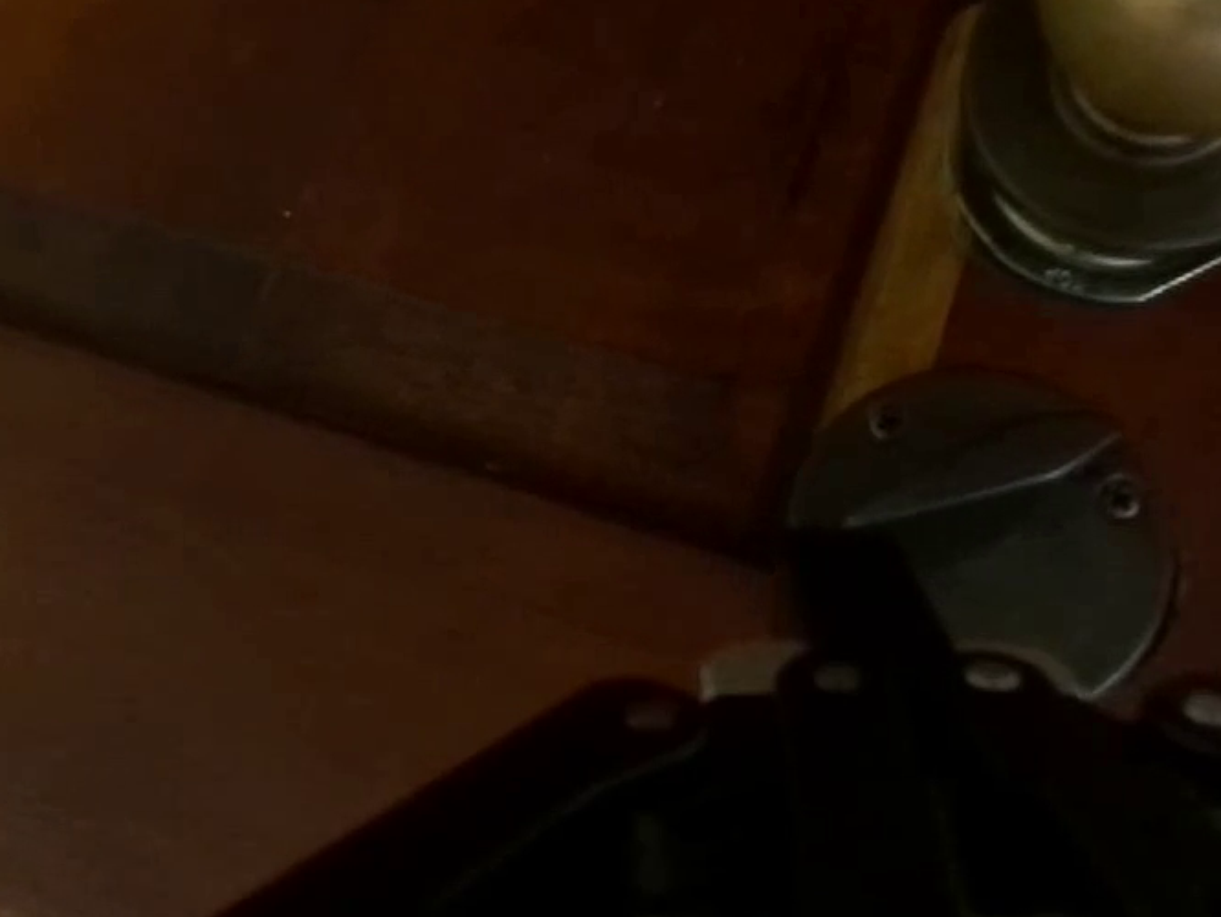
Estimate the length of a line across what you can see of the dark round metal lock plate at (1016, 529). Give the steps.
Real size ~ 6.0 cm
Edge pixels: (854, 407), (1163, 626)
Size in the image = sqrt((1163 - 854)**2 + (626 - 407)**2) = 379 px
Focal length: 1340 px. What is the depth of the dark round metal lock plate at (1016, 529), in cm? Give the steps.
Distance = focal length * real size / size in the image = 1340 * 6.0 / 379 = 21.2 cm
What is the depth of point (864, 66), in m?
0.281
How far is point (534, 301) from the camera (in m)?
0.271
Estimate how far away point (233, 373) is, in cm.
27.4
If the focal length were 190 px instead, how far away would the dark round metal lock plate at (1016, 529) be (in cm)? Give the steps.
Distance = focal length * real size / size in the image = 190 * 6.0 / 379 = 3.0 cm
